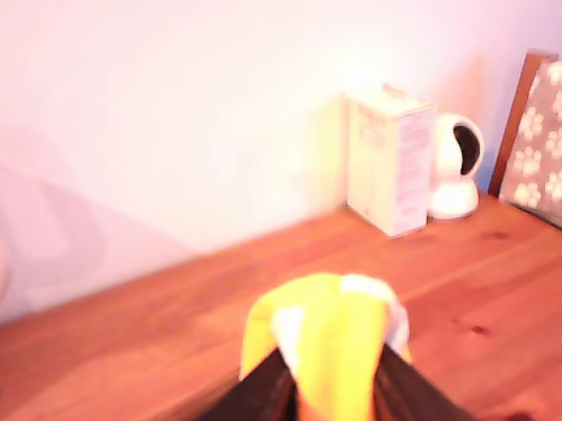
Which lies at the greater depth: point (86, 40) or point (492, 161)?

point (492, 161)

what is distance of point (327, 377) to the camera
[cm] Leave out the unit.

10.1

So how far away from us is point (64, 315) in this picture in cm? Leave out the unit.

57.3

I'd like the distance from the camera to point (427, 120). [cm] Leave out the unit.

58.4

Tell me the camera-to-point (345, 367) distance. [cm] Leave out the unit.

10.1

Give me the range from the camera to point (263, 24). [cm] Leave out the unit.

55.4

